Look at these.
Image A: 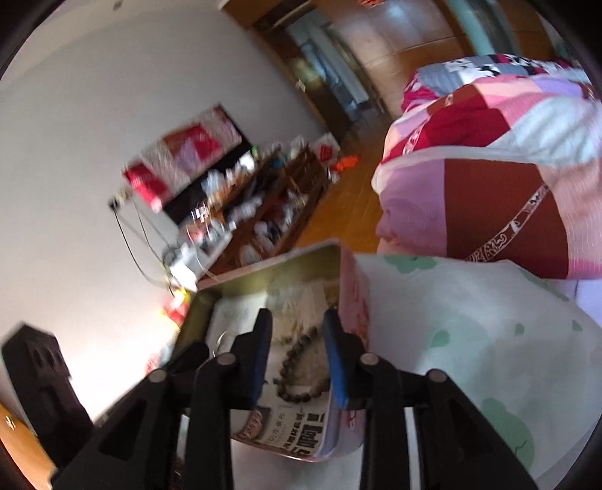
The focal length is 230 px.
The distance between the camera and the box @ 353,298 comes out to 143 mm.
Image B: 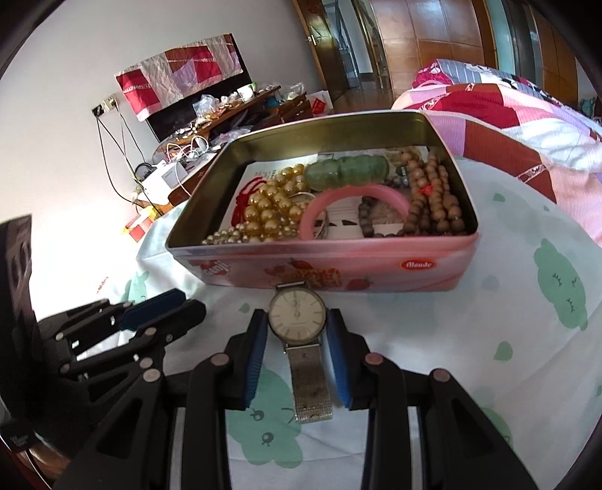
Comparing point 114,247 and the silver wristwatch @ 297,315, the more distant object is point 114,247.
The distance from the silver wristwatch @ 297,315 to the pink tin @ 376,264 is 49 mm.
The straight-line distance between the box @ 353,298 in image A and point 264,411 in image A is 118 mm.
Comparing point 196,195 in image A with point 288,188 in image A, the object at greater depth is point 288,188 in image A.
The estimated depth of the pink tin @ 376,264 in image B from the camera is 106 mm.
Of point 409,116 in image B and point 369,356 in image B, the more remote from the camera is point 409,116 in image B.
